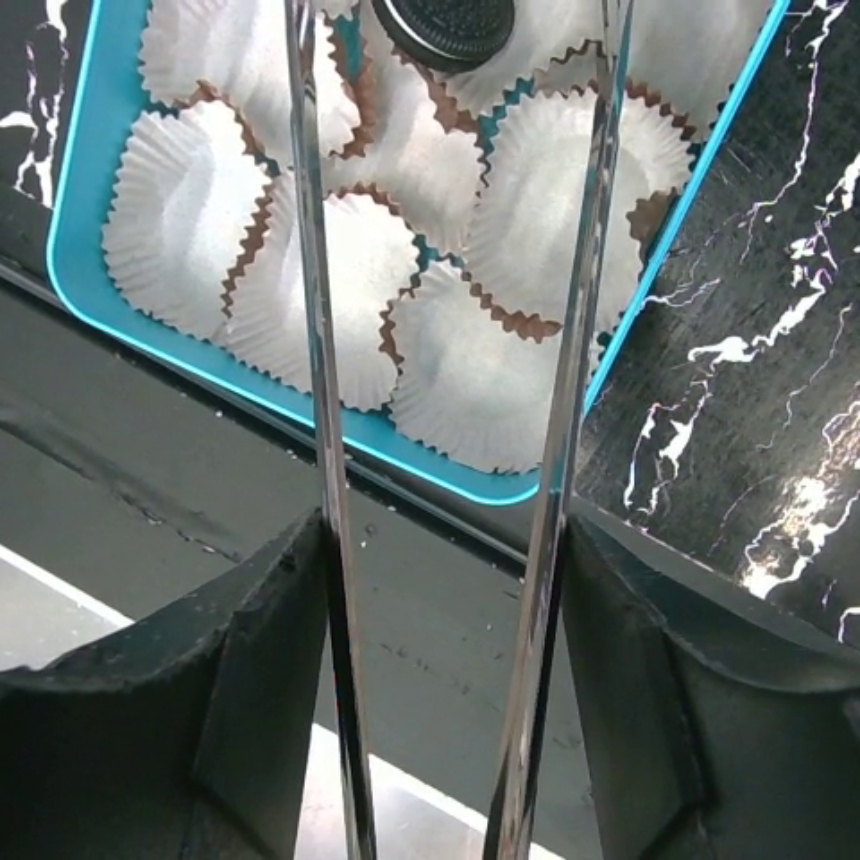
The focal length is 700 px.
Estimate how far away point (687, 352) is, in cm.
25.8
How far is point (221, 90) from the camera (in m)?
0.245
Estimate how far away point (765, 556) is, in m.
0.274
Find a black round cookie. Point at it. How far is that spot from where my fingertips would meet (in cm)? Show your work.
Where the fingertips would meet: pixel (446, 529), depth ≈ 14.9 cm
Black round cookie: pixel (445, 34), depth ≈ 21.3 cm
Forward = object depth - fingertip depth = 21.3 - 14.9 = 6.4 cm
Right of the fingertips ≈ -0.1 cm
Down from the fingertips ≈ -14.3 cm
Straight-line distance = √(forward² + right² + down²) = √(6.4² + (-0.1)² + (-14.3)²) = 15.7 cm
